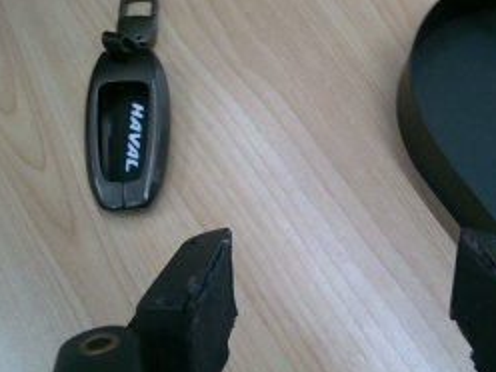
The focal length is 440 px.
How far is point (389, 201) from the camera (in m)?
0.227
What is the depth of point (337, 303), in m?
0.209
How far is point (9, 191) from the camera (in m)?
0.218
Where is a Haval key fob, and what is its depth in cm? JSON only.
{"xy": [127, 121], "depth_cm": 21.7}
